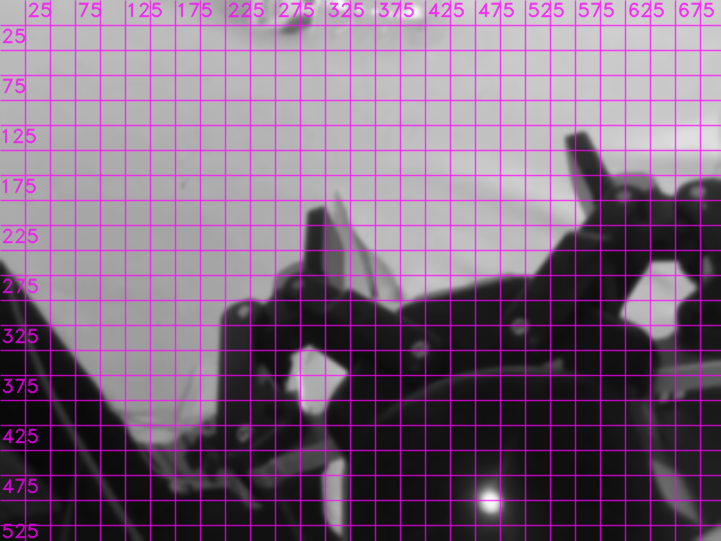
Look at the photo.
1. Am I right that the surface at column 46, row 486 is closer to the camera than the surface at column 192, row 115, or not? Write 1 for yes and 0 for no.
0
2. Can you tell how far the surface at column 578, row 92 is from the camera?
~667 mm
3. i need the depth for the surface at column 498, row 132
~689 mm
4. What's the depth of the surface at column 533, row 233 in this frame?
~785 mm
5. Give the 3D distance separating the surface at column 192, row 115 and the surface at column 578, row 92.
~370 mm
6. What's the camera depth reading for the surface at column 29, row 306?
~790 mm
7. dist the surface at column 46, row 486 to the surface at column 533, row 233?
~841 mm
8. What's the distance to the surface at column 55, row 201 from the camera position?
~695 mm
